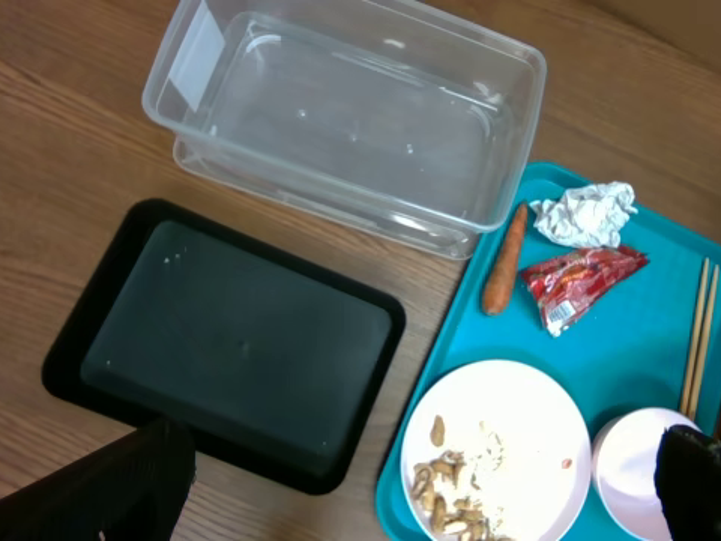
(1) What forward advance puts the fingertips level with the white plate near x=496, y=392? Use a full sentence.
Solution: Measured along the approach axis, the fingertips are short of the white plate near x=496, y=392 by 311 millimeters.
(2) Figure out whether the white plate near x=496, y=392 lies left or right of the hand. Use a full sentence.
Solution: From the hand's current position, the white plate near x=496, y=392 is to the right.
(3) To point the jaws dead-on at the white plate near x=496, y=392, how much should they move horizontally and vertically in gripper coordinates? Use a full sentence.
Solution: In the gripper's frame, pointing the fingers straight at the white plate near x=496, y=392 calls for a shift of 69 millimeters right and 248 millimeters down.
